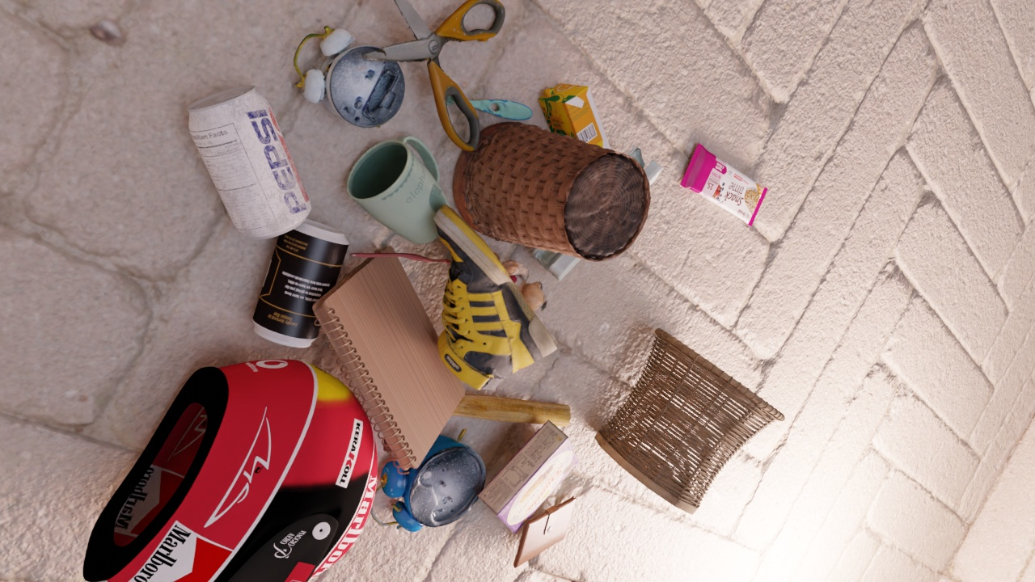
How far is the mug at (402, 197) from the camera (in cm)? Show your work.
Edge pixels: (412, 137), (413, 243)
Physical size ≈ 12.0 cm
Size in pixels = √((413 − 412)² + (243 − 137)²) = 106 px
Focal length ≈ 740 px
Depth = focal length × physical size ÷ size in pixels = 740 × 12.0 ÷ 106 = 83.8 cm
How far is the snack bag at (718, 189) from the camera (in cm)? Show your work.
Edge pixels: (688, 163), (760, 205)
Physical size ≈ 13.2 cm
Size in pixels = √((760 − 688)² + (205 − 163)²) = 83 px
Depth = focal length × physical size ÷ size in pixels = 740 × 13.2 ÷ 83 = 117.7 cm
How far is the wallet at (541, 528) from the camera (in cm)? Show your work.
Edge pixels: (575, 498), (515, 567)
Physical size ≈ 14.2 cm
Size in pixels = √((575 − 515)² + (567 − 498)²) = 91 px
Depth = focal length × physical size ÷ size in pixels = 740 × 14.2 ÷ 91 = 115.5 cm
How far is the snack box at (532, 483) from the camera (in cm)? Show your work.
Edge pixels: (568, 437), (496, 514)
Physical size ≈ 15.0 cm
Size in pixels = √((568 − 496)² + (514 − 437)²) = 105 px
Depth = focal length × physical size ÷ size in pixels = 740 × 15.0 ÷ 105 = 105.7 cm
